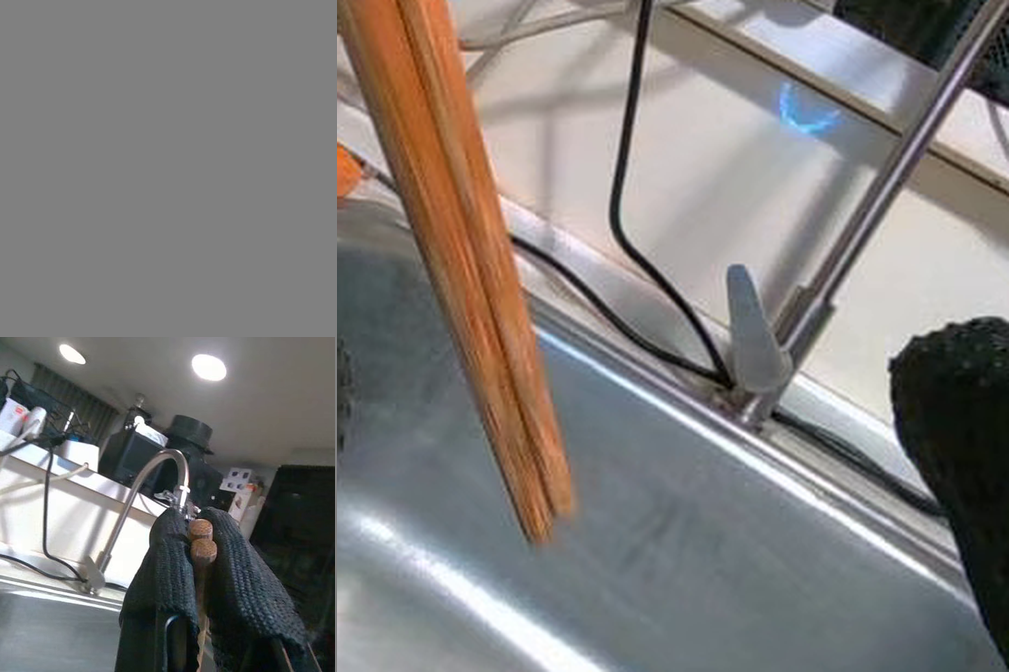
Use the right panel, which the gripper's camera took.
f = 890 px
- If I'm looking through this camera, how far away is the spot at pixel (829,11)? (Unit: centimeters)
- Around 53.2 cm.
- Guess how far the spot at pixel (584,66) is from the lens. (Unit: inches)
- 23.1 in or so.
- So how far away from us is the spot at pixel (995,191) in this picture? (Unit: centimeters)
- The depth is 56.2 cm.
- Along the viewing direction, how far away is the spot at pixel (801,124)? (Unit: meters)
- Somewhere near 0.573 m.
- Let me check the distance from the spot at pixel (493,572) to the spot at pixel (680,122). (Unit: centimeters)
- Somewhere around 31.2 cm.
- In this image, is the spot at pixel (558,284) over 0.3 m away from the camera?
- Yes
